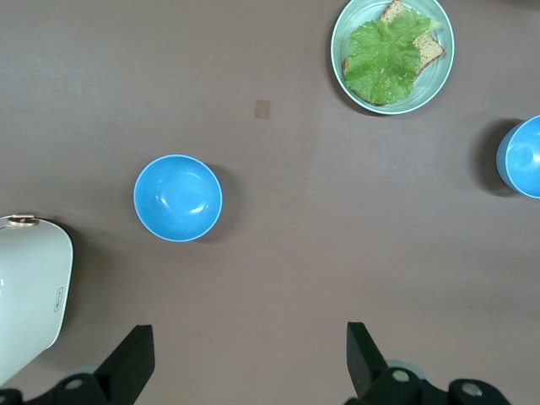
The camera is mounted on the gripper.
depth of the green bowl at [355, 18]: 20 inches
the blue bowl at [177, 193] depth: 22 inches
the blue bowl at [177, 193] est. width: 5 inches
